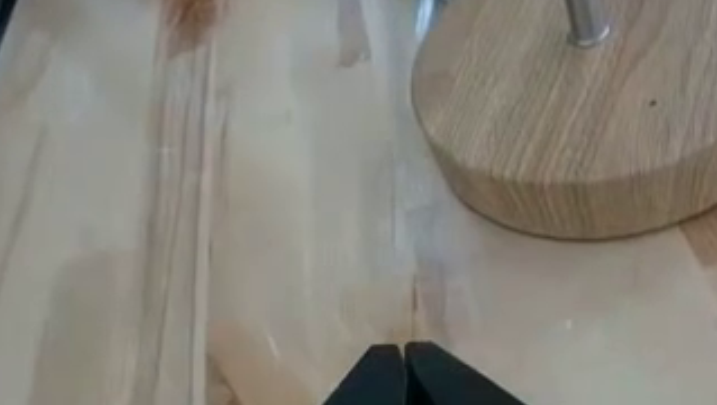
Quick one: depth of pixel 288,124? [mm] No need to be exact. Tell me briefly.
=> The camera depth at pixel 288,124 is 368 mm.
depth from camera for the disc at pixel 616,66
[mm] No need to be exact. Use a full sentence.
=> The image puts the disc at pixel 616,66 at a depth of 258 mm.
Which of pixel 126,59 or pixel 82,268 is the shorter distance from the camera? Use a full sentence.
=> Comparing pixel 126,59 and pixel 82,268, the smaller distance from the camera belongs to pixel 82,268.
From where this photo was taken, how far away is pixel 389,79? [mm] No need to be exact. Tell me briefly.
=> The camera is separated from pixel 389,79 by 359 mm.
